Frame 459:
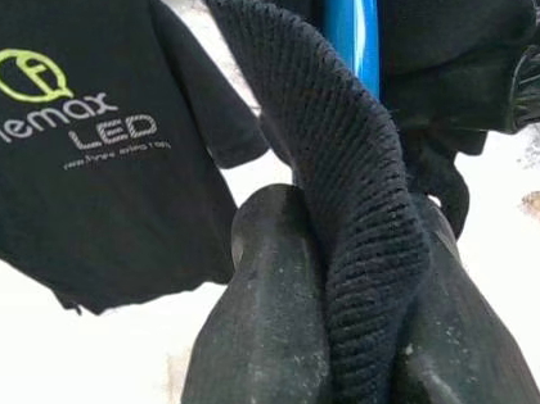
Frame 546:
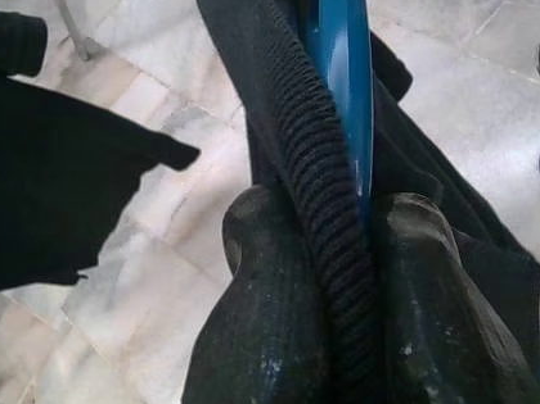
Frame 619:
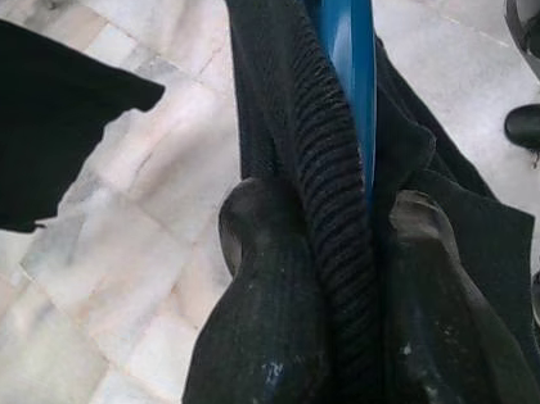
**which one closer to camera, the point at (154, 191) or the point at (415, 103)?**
the point at (415, 103)

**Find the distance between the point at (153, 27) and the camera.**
43.7 inches

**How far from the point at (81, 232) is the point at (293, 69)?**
42.7 inches

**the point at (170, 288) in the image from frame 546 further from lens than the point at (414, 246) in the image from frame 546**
yes

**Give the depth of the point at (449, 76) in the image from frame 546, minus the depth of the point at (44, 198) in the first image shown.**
8.8 inches

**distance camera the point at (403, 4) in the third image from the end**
4.2 inches

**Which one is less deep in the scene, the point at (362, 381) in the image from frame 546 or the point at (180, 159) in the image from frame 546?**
the point at (362, 381) in the image from frame 546

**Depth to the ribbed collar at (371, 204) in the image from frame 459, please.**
2.4 inches

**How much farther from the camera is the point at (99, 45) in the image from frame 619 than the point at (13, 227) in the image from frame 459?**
18.4 inches

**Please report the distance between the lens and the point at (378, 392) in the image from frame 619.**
2.4 inches

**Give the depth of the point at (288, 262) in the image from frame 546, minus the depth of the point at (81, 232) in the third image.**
-40.2 inches

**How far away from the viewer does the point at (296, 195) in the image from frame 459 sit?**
3.1 inches

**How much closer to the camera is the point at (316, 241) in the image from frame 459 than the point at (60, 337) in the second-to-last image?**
42.4 inches

